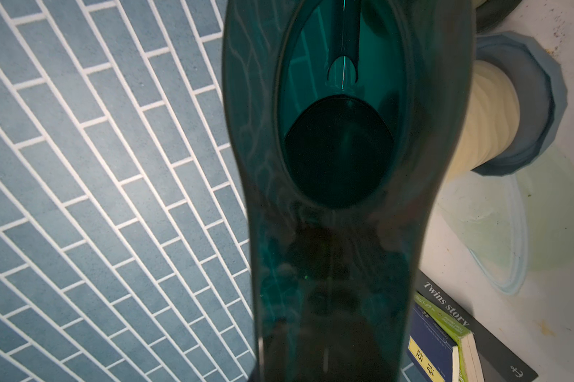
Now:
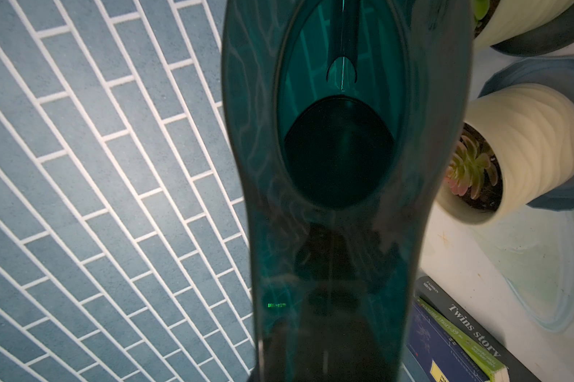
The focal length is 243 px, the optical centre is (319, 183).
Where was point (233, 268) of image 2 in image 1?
[216, 255]
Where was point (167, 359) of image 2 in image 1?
[152, 346]
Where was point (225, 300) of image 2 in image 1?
[209, 287]
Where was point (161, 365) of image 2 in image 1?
[146, 353]
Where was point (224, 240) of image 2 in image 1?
[206, 227]
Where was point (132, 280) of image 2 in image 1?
[114, 267]
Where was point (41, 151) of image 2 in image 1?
[18, 137]
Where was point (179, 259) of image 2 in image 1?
[162, 245]
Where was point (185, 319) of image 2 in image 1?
[169, 307]
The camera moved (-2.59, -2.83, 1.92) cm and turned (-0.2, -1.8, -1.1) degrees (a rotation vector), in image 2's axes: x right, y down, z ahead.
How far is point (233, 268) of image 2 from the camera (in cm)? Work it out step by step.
In image 1: (216, 255)
Lens distortion: small
Corrected for the turn = (216, 255) rotated by (0.2, 1.8, 1.1) degrees = (224, 251)
Shift in y = 251 − 268 = -17 px
Pixels from centre = 251 − 183 = 68 px
Depth = (focal length × move down − pixels from centre × move ahead) / shift = (243 × (-2.83) − 68 × 1.92) / (-17) = (-687.69 − 130.56) / (-17) = -818.25 / (-17) = 48.1 cm
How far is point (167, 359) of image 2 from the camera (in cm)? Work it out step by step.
In image 1: (152, 346)
Lens distortion: small, but non-square pixels can throw off triangulation
Estimated depth ≈ 51.2 cm
